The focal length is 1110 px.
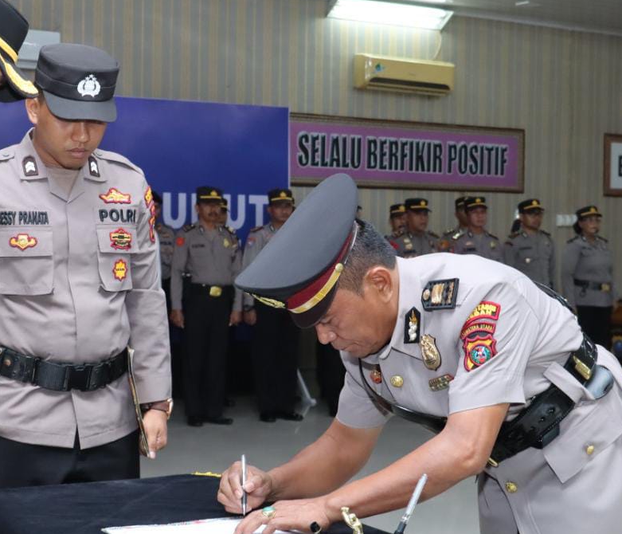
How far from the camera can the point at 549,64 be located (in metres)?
11.1

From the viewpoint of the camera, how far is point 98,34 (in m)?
8.49

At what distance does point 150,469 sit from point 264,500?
4.09 metres

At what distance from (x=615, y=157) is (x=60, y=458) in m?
9.65

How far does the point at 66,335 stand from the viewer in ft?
8.62

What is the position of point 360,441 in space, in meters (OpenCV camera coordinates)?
(0.10, 0.35, 2.24)

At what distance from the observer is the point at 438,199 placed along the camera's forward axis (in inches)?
403

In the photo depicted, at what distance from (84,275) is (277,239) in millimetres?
945

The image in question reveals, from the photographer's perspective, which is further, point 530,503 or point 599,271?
point 599,271

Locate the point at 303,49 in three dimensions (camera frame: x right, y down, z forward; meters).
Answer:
(-0.06, -1.85, 9.51)

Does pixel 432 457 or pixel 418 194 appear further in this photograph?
pixel 418 194

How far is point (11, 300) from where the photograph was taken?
2619mm

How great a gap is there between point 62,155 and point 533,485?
1.36 m

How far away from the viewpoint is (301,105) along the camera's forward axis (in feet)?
31.2

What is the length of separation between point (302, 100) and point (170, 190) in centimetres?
163

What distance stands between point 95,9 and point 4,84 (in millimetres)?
7112

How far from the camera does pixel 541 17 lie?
420 inches

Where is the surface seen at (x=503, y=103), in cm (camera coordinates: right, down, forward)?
(182, -155, 1074)

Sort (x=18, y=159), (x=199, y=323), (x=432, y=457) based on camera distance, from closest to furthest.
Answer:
(x=432, y=457) → (x=18, y=159) → (x=199, y=323)

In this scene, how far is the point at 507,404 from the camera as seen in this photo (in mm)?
1860

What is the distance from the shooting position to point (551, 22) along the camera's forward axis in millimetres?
10930

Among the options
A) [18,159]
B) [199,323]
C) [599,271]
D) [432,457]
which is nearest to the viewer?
[432,457]

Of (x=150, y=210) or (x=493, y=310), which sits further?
(x=150, y=210)
